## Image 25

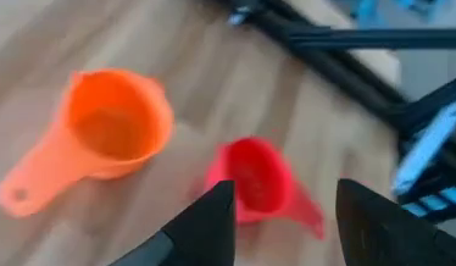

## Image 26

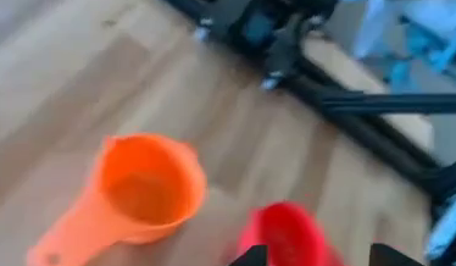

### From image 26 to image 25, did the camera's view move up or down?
Down.

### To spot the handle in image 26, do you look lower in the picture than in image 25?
Yes.

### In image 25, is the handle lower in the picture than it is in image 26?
No.

